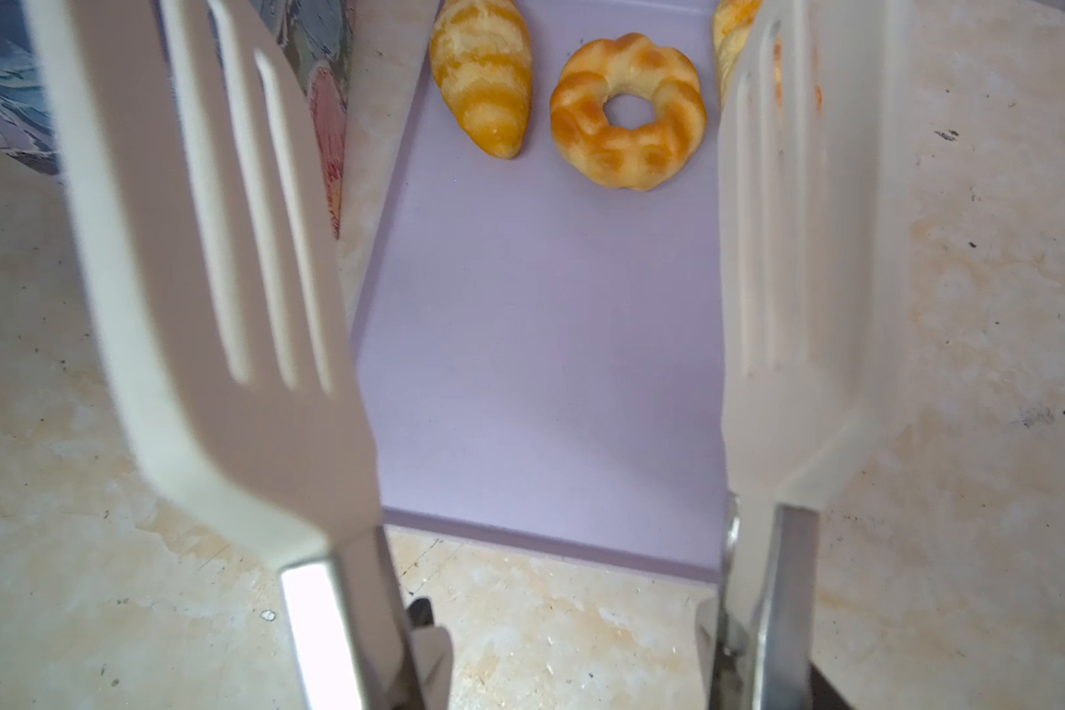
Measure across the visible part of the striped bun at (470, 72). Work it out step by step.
Actual span ≈ 6.5 cm
Edge pixels: (432, 72), (532, 72)
Span in pixels = 532 − 432 = 100 px
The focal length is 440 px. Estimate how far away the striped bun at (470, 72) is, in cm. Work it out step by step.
Distance = focal length × actual span / span in pixels = 440 × 6.5 / 100 = 28.6 cm
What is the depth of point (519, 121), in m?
0.287
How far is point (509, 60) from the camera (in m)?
0.280
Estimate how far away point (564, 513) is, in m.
0.258
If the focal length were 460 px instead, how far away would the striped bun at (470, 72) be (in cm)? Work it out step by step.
Distance = focal length × actual span / span in pixels = 460 × 6.5 / 100 = 29.9 cm
